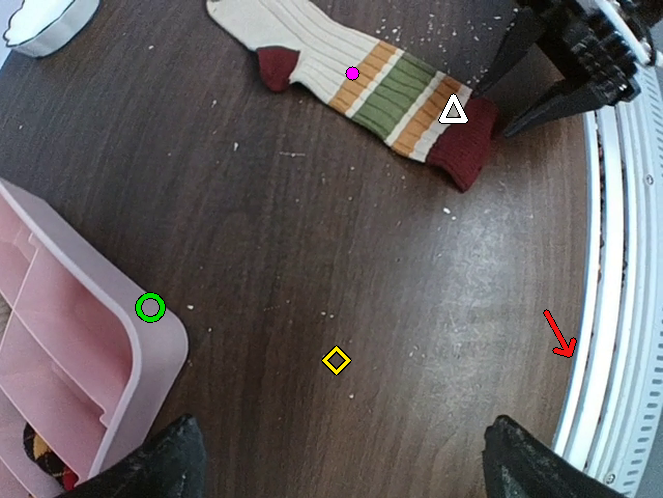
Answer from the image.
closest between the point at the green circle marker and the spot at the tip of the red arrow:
the point at the green circle marker
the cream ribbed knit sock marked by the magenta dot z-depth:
24.9 centimeters
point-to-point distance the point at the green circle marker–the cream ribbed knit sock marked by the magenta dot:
22.4 centimeters
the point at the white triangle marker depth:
24.2 centimeters
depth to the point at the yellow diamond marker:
22.4 centimeters
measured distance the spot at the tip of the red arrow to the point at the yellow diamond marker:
17.9 centimeters
